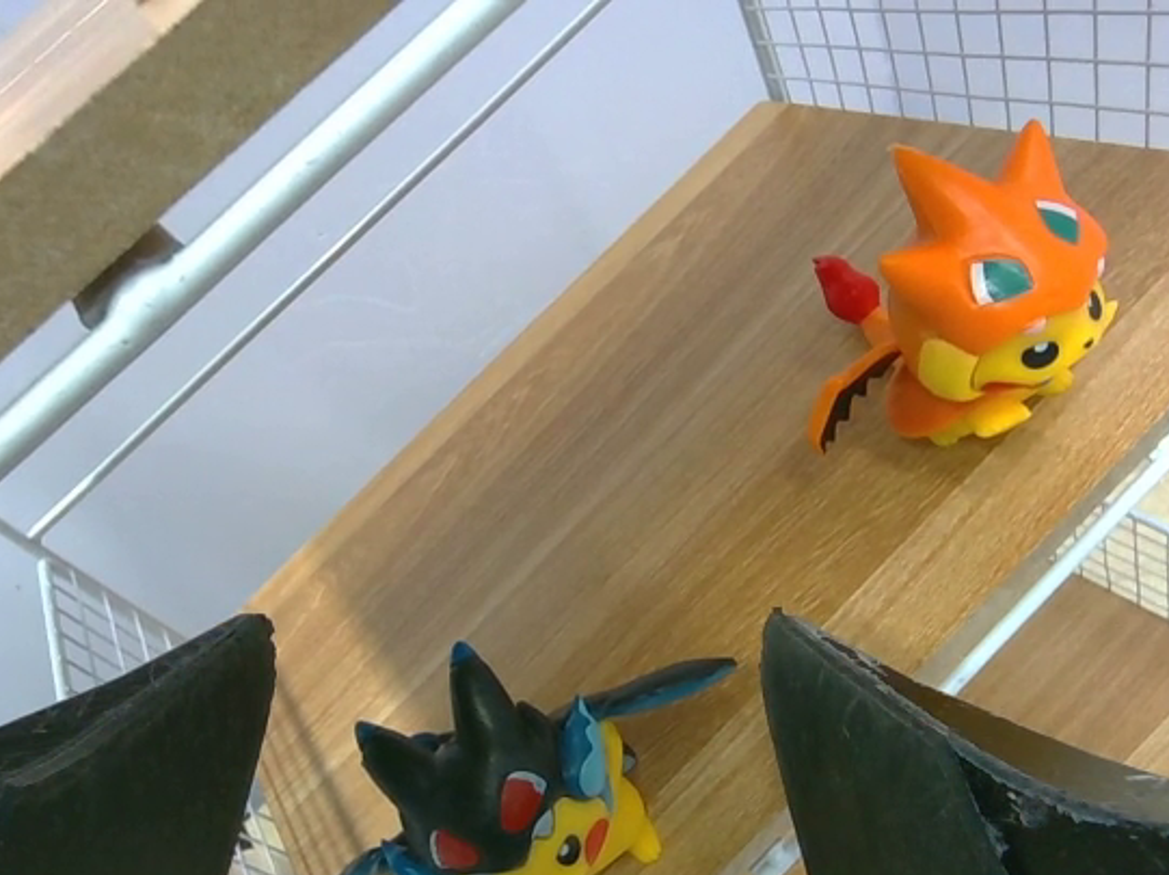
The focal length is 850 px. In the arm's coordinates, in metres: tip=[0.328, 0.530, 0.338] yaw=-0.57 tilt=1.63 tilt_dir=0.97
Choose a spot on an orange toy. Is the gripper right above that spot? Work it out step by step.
Orange toy: at (977, 314)
Going straight down, the gripper lands at: (654, 789)
Gap right in the image ≈ 0.097 m
Gap up in the image ≈ 0.061 m
Image right, in the arm's axes = (cos(yaw), sin(yaw)) = (cos(-0.57), sin(-0.57)) = (0.842, -0.540)
Image up, in the arm's axes = (-sin(yaw), cos(yaw)) = (0.540, 0.842)
Move = gap right × image right + gap up × image up = 0.097 × (0.842, -0.540) + 0.061 × (0.540, 0.842) = (0.115, -0.001) m
Target = tip + move = (0.328, 0.530) + (0.115, -0.001) = (0.443, 0.529) m
Length of the move = √(0.115² + (-0.001)²) = 0.115 m
Lined up (within 0.02 m)? 0.115 ≥ 0.02, so no
